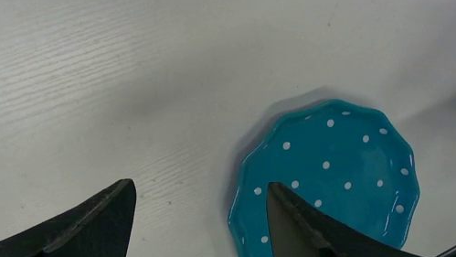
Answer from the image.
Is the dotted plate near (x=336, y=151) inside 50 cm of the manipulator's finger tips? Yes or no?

yes

